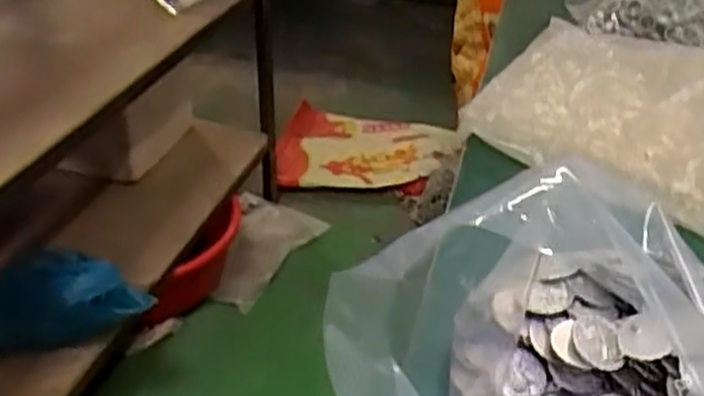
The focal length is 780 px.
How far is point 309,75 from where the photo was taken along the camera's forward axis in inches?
94.64

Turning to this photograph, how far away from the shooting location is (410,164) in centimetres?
191.0

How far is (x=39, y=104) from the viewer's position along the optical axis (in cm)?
113.2

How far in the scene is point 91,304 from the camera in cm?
119.8

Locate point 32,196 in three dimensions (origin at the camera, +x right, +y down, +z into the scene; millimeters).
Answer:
(-665, -3, 1669)

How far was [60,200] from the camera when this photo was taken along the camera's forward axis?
1682mm

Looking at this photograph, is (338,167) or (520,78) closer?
(520,78)

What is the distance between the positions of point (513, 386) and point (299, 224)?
138.6cm

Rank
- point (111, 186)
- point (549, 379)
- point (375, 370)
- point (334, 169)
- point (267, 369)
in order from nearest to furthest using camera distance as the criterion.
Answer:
point (375, 370) → point (549, 379) → point (267, 369) → point (111, 186) → point (334, 169)

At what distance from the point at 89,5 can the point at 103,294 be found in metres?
0.485

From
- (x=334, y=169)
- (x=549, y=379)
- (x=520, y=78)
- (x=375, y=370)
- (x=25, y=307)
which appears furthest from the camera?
(x=334, y=169)

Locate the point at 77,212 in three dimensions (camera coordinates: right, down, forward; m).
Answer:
(-0.576, 0.032, 1.679)

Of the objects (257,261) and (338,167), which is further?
(338,167)

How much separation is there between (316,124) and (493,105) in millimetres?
1365

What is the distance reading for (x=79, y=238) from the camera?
1.639 m

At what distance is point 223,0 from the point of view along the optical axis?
1357 millimetres

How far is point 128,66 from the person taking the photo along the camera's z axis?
1.125 m

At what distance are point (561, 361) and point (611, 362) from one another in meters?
0.033

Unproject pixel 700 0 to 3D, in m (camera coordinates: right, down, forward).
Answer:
(0.467, -0.265, 1.017)

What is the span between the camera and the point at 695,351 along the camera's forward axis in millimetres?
462

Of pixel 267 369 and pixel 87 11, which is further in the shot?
pixel 267 369

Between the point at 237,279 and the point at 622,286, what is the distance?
4.130 ft

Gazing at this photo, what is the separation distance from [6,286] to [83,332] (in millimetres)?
132
